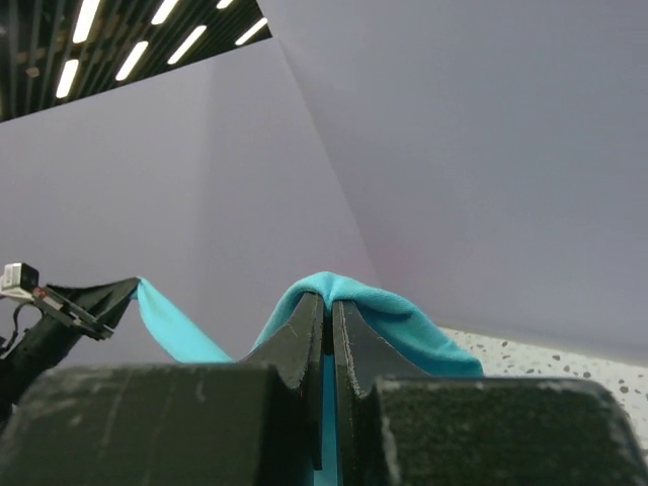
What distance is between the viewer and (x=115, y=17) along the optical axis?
400.3 centimetres

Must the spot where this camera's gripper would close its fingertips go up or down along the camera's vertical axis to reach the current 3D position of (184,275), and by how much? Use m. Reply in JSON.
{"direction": "down", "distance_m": 0.045}

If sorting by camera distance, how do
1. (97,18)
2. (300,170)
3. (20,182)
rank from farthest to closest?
(97,18), (300,170), (20,182)

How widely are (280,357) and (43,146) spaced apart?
920mm

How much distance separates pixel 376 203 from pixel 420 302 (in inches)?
13.74

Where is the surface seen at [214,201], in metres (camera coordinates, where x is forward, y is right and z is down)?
(0.985, -0.292, -0.117)

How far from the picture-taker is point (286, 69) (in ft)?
3.596

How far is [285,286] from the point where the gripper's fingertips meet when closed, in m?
0.966

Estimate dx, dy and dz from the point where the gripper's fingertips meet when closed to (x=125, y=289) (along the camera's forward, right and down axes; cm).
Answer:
(42.6, -30.0, 4.0)

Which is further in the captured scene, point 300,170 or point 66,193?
point 300,170

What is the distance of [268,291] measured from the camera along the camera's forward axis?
1074 millimetres

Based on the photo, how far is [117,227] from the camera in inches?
34.17

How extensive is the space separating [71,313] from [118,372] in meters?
0.617

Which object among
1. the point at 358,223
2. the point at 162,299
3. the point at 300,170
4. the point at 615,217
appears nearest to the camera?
the point at 162,299

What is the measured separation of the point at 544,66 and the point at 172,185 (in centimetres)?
78.9

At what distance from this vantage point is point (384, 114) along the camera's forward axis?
94.4cm

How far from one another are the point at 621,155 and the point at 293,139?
30.03 inches

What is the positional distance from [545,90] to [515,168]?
0.160m

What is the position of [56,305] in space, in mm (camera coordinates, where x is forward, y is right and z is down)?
(536, -375, 76)

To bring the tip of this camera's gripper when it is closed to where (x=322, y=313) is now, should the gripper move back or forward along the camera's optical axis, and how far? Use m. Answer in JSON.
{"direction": "back", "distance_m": 0.035}

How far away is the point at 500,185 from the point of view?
830mm

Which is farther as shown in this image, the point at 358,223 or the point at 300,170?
the point at 358,223

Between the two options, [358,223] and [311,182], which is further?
[358,223]

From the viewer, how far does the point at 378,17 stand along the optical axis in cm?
81.8

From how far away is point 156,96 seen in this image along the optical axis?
2.930 ft

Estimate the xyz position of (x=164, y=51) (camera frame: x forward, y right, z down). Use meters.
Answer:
(4.278, -1.819, -2.150)

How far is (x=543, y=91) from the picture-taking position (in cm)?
67.6
